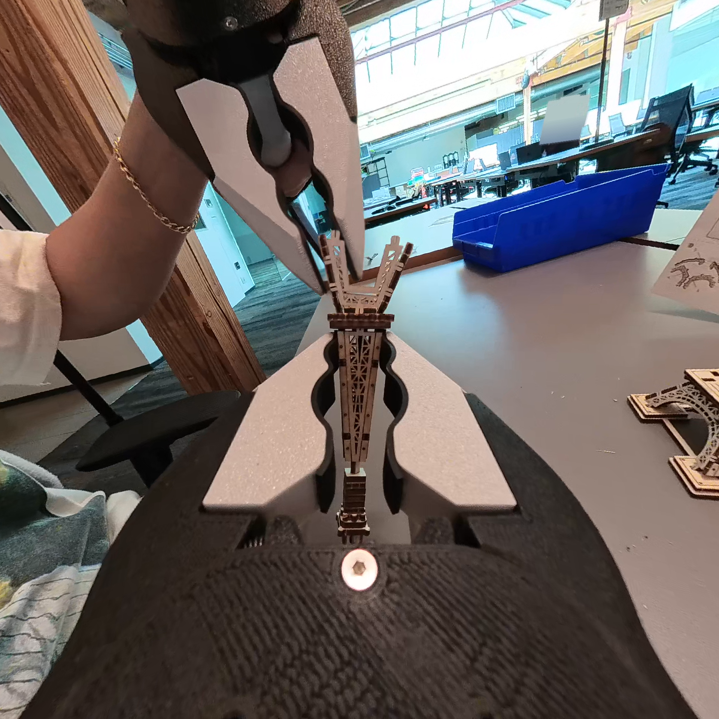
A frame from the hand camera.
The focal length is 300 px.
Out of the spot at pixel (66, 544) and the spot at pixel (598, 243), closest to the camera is the spot at pixel (66, 544).
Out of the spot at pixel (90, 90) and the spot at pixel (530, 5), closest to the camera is the spot at pixel (90, 90).
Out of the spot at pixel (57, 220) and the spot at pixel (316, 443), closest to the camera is the spot at pixel (316, 443).
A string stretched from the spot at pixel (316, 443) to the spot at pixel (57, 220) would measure 357.5 cm.
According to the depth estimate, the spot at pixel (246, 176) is 12.8 cm from the camera.
